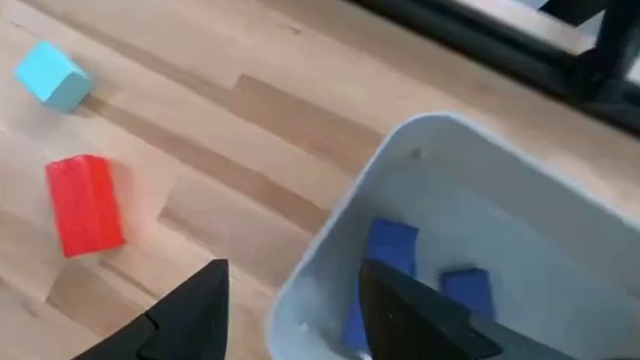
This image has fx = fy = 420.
A horizontal line sweeps up the photo from the bottom edge. Which of the red block @ x=85, y=207 or the small teal block @ x=54, y=77 does it touch first?

The red block

Say someone nudges the red block @ x=85, y=207 straight toward the middle of the picture. Would it slide left or right?

Right

With left and right reversed by mistake, which of the small teal block @ x=54, y=77 or the blue-purple block @ x=463, y=284 would be picked as 'the one on the right'?

The small teal block

Nudge the blue-purple block @ x=463, y=284 a little leftward in the picture: are the small teal block @ x=54, y=77 and the blue-purple block @ x=463, y=284 then further apart or closer together?

Closer together

Which of the small teal block @ x=54, y=77 or the blue-purple block @ x=463, y=284 has the larger y coordinate if y increases downward in the image?

The blue-purple block

